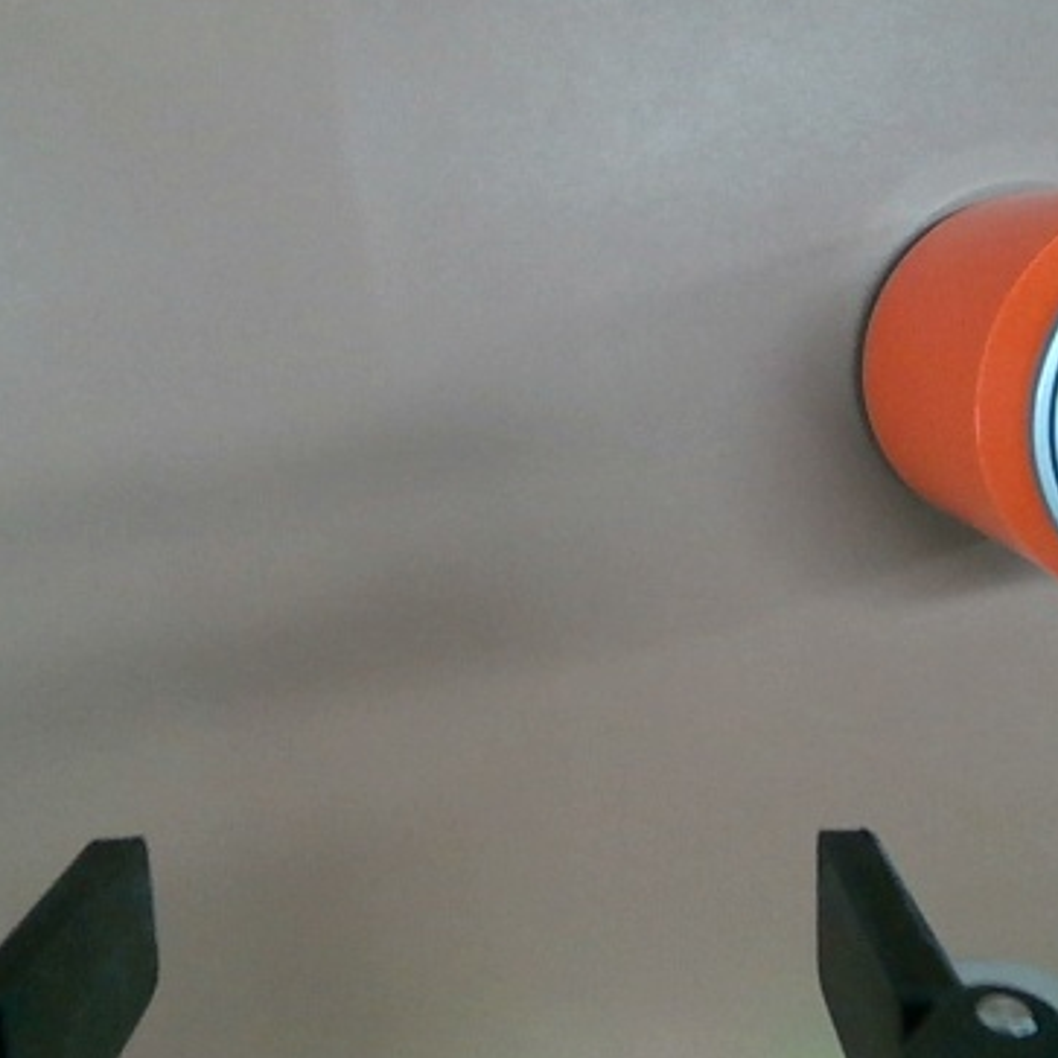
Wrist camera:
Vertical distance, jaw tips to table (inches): 18.3
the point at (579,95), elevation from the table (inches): 0.0
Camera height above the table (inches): 24.2
